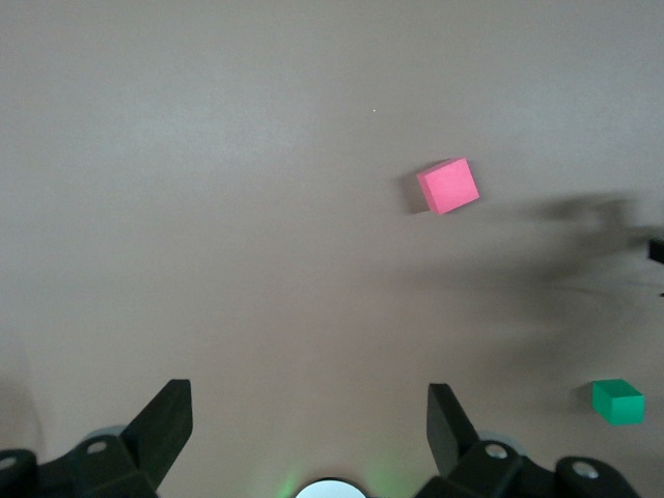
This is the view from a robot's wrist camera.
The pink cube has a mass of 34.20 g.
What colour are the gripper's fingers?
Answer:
The gripper's fingers are black.
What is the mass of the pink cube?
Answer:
The pink cube has a mass of 34.20 g.
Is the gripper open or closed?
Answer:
The gripper is open.
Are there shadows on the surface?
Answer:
Yes, there are.
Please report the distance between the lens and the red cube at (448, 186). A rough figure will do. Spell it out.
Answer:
Fifty-five centimetres
